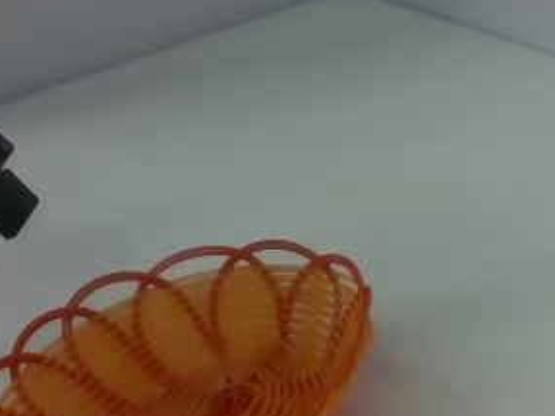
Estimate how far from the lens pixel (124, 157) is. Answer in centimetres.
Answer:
about 72.1 cm
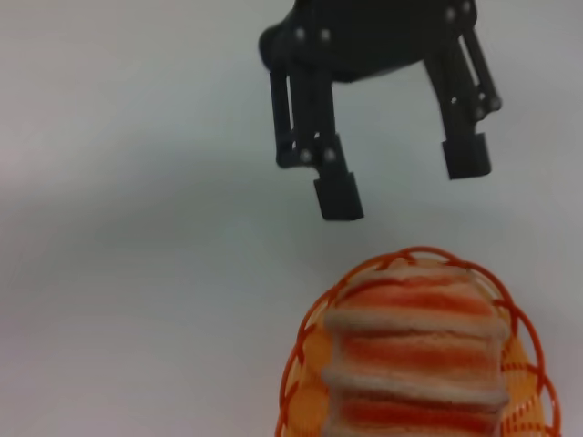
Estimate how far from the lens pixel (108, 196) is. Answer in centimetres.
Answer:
about 32.9 cm
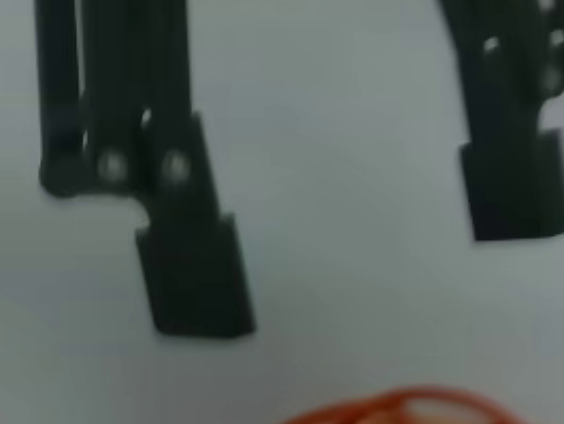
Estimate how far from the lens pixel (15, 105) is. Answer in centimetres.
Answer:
about 34.2 cm
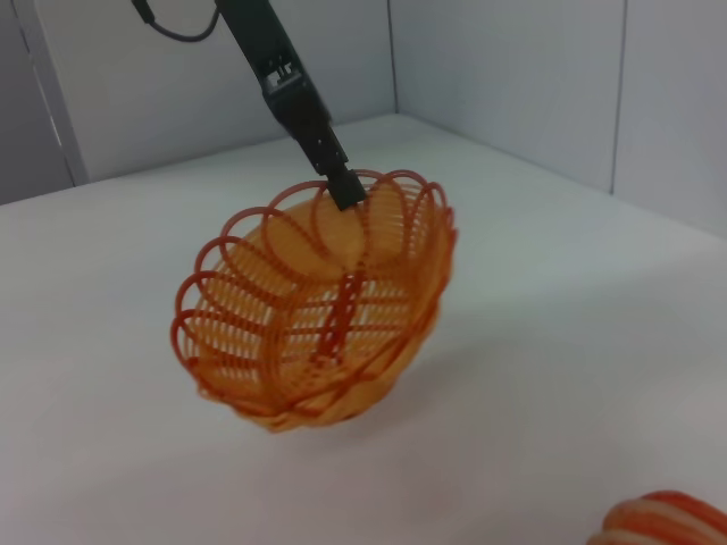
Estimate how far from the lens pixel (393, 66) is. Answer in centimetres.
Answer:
about 88.6 cm
